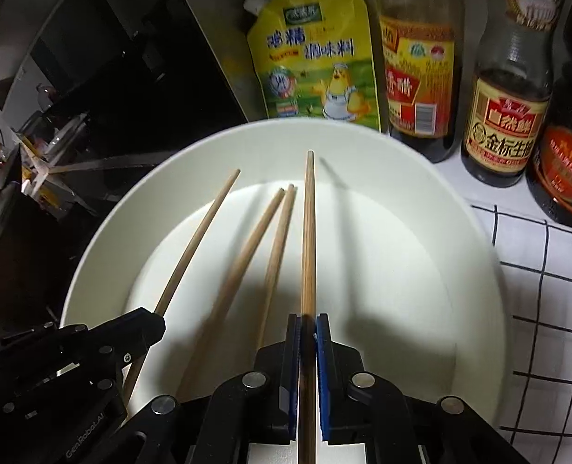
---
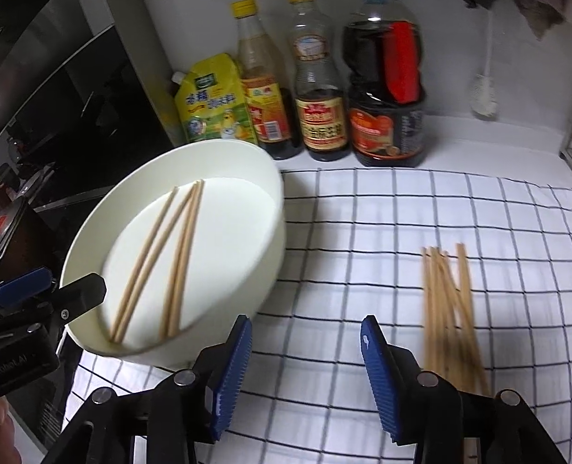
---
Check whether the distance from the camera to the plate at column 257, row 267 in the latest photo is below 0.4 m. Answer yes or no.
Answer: Yes.
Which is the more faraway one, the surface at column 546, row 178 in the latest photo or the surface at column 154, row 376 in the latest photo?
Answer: The surface at column 546, row 178 in the latest photo.
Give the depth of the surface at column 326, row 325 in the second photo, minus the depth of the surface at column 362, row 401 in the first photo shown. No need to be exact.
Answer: 0.18 m.
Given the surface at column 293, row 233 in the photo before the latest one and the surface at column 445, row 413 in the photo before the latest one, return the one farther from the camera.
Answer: The surface at column 293, row 233 in the photo before the latest one.
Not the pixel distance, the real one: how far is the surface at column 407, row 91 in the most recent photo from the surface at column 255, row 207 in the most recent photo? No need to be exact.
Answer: 0.22 m.
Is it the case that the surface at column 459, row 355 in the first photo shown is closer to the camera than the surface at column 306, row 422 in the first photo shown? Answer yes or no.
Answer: No.
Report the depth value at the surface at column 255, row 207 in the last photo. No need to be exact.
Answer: 0.33 m.
